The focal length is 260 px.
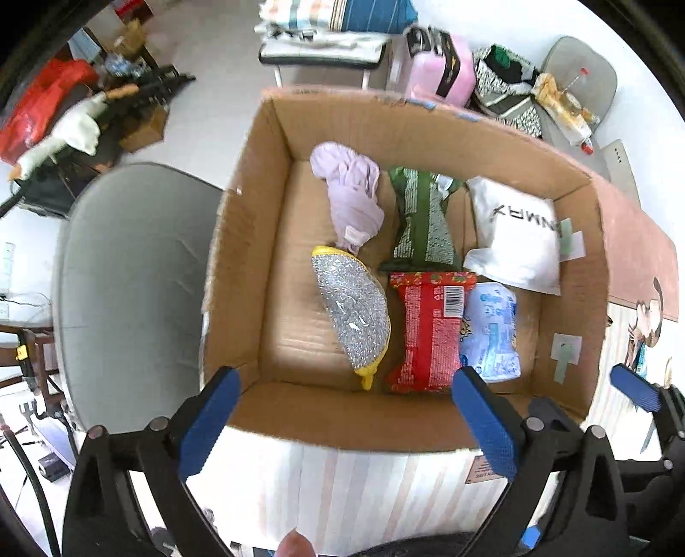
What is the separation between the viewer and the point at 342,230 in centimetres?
22.7

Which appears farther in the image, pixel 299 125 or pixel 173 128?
pixel 173 128

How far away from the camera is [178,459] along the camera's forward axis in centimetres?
5.3

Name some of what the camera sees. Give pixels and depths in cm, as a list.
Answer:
- cardboard box [240,274]: 19.0 cm

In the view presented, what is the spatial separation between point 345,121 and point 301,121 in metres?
0.040

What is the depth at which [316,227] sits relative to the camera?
0.851 ft

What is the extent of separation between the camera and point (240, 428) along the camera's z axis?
0.474 feet

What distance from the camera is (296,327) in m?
0.253

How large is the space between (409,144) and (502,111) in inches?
31.13

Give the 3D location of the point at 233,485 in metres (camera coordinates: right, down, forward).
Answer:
(-0.144, 0.251, 0.249)

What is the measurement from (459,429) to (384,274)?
160 millimetres

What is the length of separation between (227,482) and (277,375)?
0.599ft

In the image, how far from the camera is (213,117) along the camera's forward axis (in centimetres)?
101.9

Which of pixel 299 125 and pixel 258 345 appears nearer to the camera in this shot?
pixel 299 125

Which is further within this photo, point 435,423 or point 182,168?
point 182,168

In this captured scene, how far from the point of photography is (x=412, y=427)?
0.574 ft

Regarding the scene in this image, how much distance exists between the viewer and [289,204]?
260 mm

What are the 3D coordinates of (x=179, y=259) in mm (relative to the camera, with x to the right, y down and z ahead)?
(-208, -41, 282)
